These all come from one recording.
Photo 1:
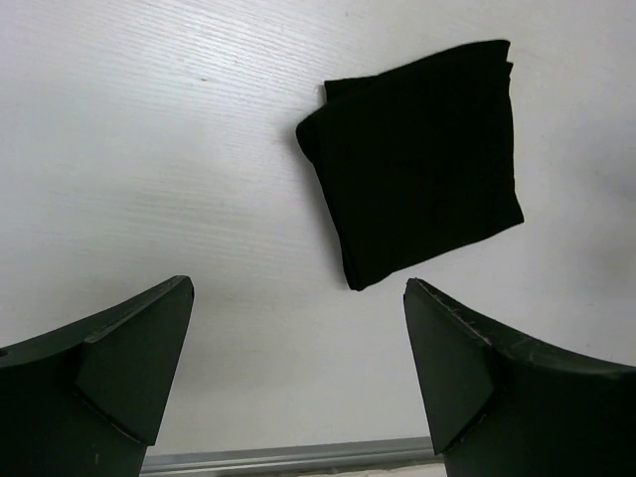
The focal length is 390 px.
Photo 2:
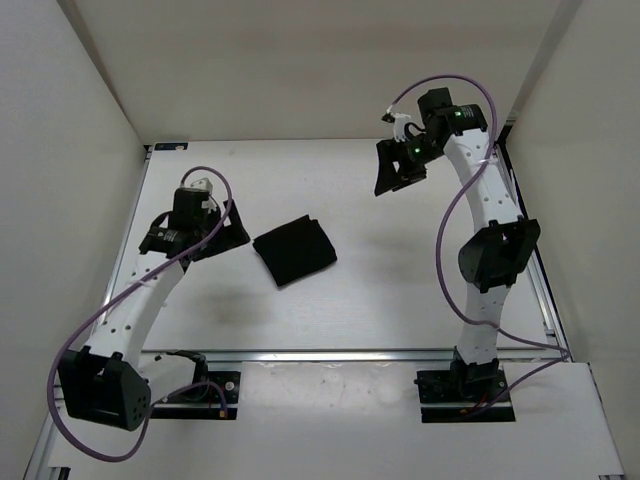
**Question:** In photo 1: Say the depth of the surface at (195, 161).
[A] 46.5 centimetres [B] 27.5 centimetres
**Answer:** B

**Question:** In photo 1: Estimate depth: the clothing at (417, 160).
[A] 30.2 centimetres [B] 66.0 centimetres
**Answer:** A

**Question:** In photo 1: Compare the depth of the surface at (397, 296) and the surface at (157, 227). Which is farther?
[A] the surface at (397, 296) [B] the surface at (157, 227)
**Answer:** A

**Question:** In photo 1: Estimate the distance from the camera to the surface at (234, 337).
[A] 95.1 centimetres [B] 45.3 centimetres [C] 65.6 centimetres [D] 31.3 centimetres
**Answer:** D

